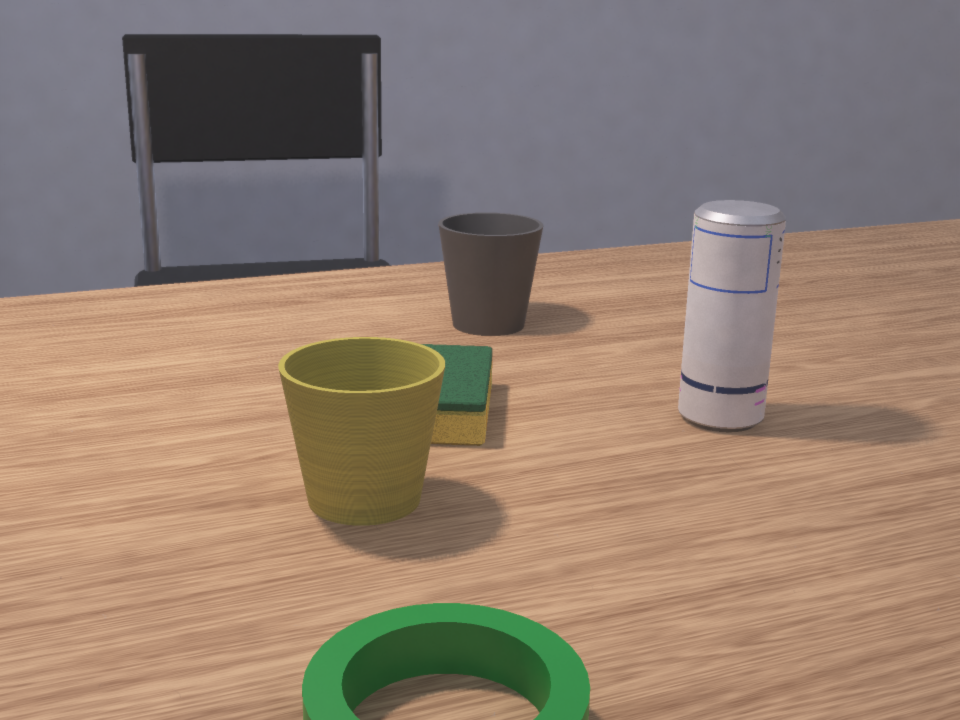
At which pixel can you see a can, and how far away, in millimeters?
[730,314], 674 millimeters

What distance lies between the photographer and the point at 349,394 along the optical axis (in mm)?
543

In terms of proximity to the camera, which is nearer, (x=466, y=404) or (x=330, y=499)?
(x=330, y=499)

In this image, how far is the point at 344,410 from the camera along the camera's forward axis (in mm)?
548

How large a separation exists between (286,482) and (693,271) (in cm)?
26.8

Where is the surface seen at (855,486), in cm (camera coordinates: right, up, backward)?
(20.7, -7.0, -63.4)

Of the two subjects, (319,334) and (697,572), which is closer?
(697,572)

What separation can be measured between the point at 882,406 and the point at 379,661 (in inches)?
17.09

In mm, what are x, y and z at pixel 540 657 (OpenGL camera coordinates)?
(23, -112, -433)

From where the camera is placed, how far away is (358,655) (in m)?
0.44

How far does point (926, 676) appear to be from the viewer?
1.534ft

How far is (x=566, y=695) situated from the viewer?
41.1 cm

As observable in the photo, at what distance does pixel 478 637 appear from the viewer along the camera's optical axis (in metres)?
0.46

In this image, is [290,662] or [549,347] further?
[549,347]

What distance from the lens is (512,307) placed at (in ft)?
2.83

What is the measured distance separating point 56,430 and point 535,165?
248.6 centimetres

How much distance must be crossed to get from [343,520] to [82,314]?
0.42 meters

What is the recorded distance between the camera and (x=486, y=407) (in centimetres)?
68.3
